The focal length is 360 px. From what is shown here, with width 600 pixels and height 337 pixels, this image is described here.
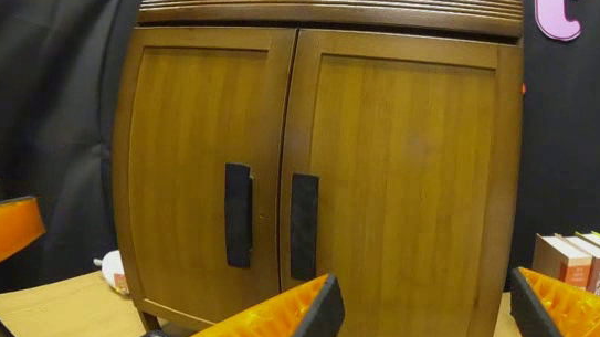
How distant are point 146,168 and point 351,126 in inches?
12.74

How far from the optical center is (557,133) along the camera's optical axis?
0.812 meters

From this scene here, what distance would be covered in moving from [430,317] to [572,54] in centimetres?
95.2

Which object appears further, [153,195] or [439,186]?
[153,195]

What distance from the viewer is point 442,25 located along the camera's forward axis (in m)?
0.382

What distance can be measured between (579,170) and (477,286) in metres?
0.713

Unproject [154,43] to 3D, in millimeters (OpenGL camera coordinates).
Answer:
(-243, 198, -492)

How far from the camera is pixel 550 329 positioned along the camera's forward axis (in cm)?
8.3

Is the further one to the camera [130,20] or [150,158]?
[130,20]

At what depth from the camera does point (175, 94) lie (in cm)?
49.1

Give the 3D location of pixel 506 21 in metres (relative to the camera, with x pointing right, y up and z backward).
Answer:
(0.255, 0.212, -0.356)

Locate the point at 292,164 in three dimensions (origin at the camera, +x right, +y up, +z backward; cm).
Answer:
(-1.0, 0.6, -45.1)

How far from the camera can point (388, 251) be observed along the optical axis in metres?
0.428

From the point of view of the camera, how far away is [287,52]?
0.441 m

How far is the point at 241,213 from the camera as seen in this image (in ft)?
1.435

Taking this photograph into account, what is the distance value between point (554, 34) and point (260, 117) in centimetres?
94.1

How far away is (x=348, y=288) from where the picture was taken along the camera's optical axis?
1.477 feet

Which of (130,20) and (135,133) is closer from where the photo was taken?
(135,133)

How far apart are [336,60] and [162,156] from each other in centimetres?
29.7

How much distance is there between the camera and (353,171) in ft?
1.412

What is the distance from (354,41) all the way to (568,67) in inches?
32.16

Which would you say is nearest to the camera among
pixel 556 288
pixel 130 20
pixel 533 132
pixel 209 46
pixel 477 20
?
pixel 556 288

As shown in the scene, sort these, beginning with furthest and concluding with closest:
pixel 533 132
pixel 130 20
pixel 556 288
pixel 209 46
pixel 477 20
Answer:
pixel 130 20
pixel 533 132
pixel 209 46
pixel 477 20
pixel 556 288
